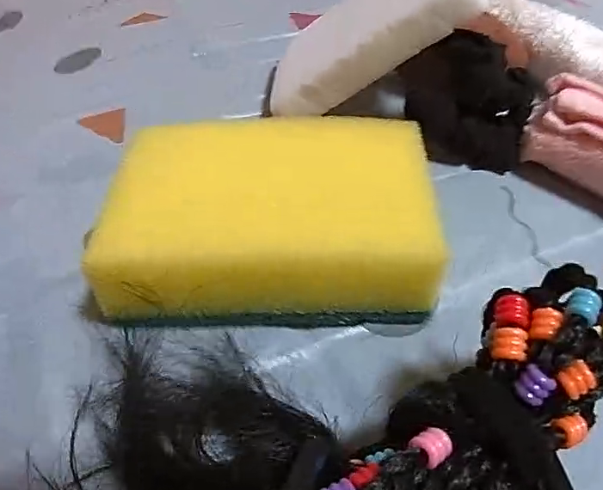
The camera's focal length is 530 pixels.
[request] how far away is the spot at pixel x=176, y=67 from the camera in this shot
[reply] 267 mm.
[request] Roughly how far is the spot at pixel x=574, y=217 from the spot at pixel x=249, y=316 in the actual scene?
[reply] 127 mm.
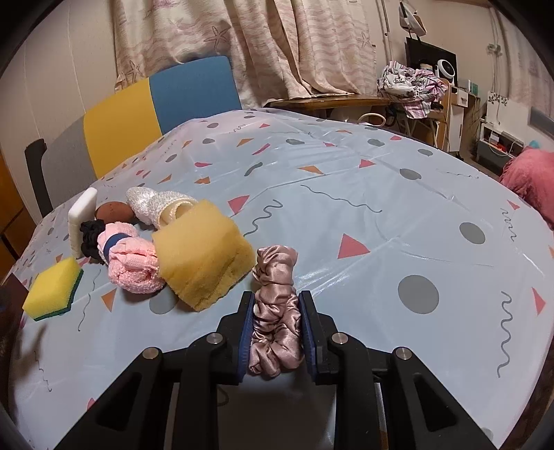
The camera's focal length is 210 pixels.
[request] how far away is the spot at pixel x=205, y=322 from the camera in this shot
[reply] 126 mm.
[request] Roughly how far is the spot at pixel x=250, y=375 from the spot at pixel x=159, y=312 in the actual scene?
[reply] 86 mm.
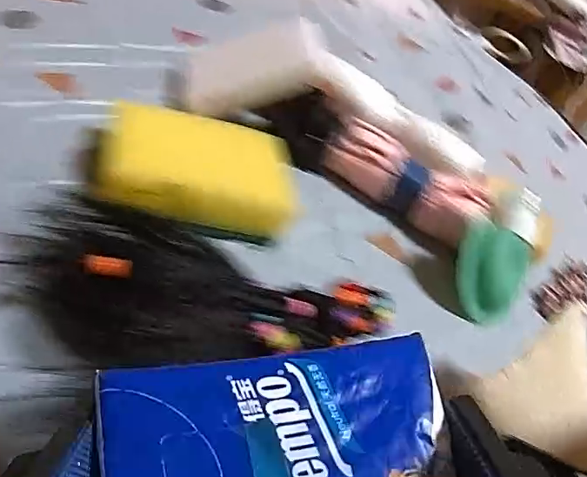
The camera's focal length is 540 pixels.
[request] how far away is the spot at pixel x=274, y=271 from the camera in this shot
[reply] 286 mm.
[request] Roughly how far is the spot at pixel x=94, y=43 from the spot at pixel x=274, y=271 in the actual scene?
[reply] 220 mm.
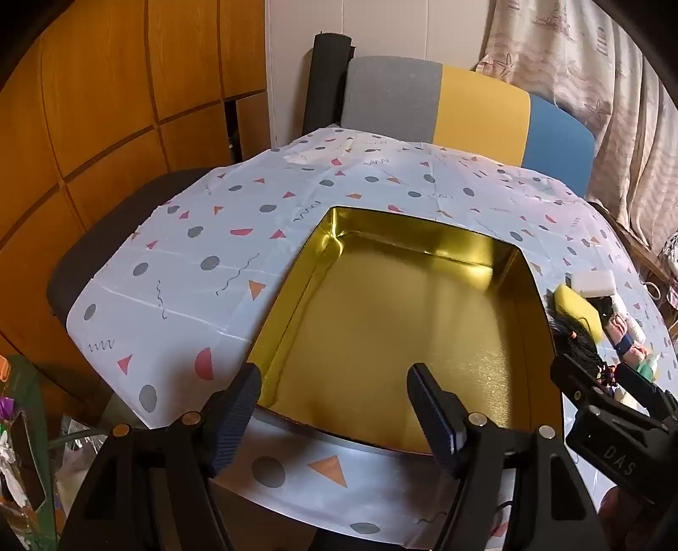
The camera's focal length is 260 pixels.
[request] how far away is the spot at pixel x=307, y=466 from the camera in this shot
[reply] 178 mm.
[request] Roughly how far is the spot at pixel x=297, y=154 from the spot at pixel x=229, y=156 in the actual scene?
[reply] 593 mm.
